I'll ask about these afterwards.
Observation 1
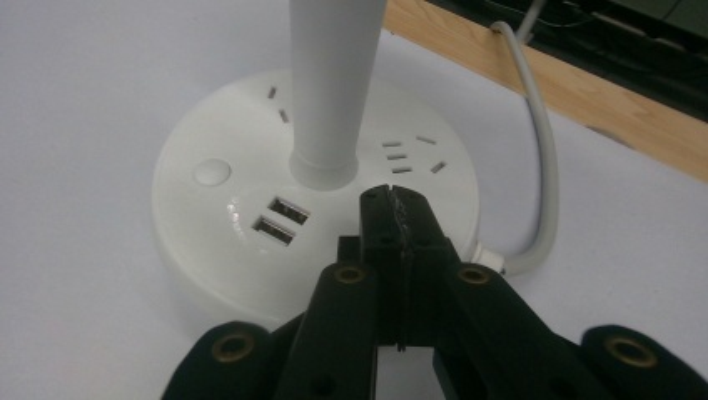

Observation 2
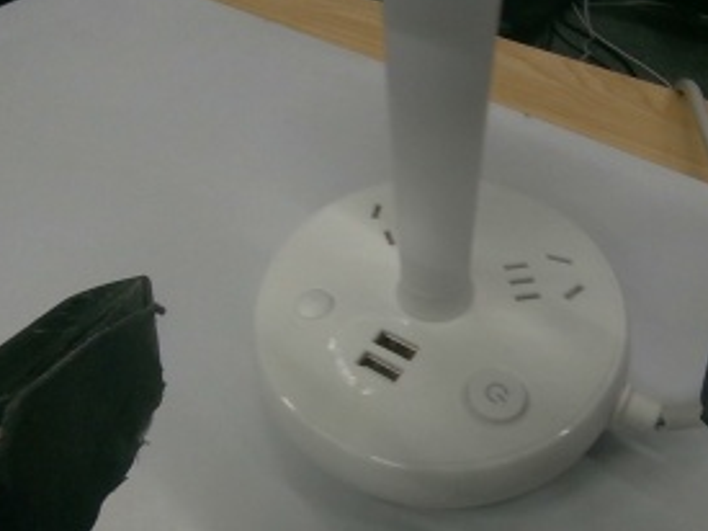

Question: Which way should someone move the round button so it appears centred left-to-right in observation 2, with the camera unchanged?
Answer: left

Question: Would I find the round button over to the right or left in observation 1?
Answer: left

